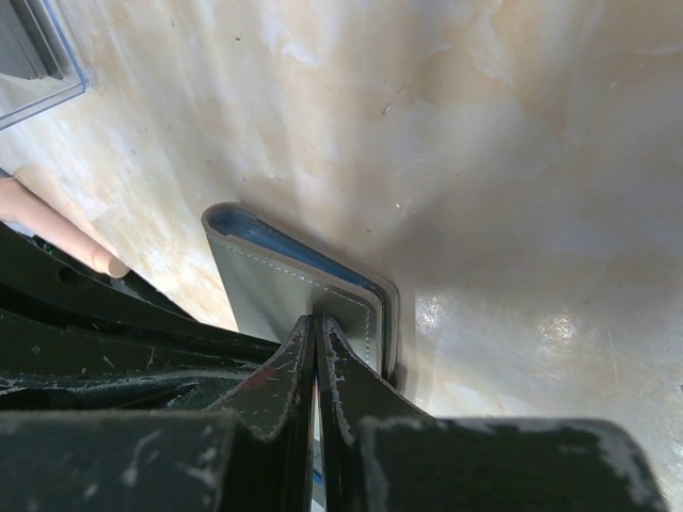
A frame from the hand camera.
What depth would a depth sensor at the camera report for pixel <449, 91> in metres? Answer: 0.086 m
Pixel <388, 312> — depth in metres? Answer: 0.137 m
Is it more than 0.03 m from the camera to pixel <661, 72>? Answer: yes
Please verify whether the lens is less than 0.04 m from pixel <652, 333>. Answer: no
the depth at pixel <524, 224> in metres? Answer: 0.092 m
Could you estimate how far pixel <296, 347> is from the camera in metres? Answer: 0.111 m
